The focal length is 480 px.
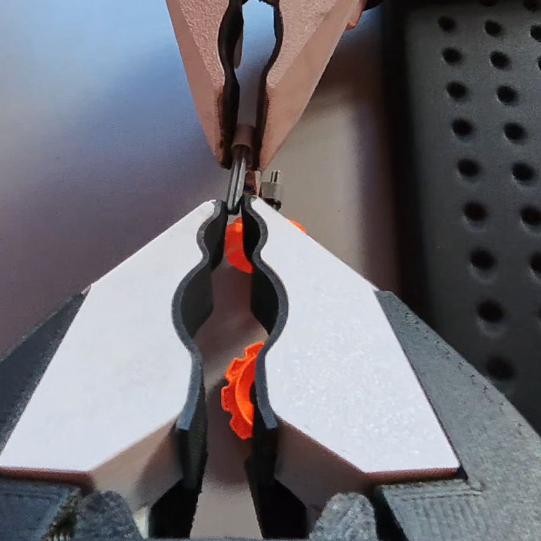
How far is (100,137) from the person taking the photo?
22.9 cm

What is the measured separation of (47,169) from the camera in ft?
0.72

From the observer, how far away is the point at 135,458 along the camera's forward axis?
6.7 cm

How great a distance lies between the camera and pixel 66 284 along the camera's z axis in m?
0.20

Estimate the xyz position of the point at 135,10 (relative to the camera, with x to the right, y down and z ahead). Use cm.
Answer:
(-7.9, -14.9, 26.0)

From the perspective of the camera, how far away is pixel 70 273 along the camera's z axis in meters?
0.20

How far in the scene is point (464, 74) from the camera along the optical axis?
23.0 cm

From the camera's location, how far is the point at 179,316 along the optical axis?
90 mm

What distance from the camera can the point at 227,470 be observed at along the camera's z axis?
0.18 metres

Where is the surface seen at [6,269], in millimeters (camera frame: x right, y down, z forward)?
(-117, -1, 201)

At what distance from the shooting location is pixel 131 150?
227 millimetres
